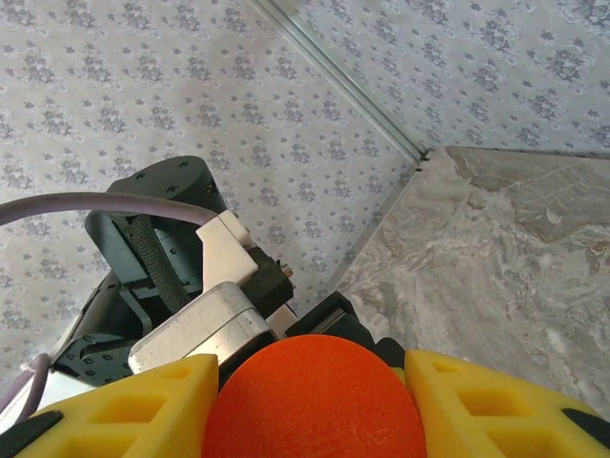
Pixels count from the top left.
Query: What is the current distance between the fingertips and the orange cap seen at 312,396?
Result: 0.6in
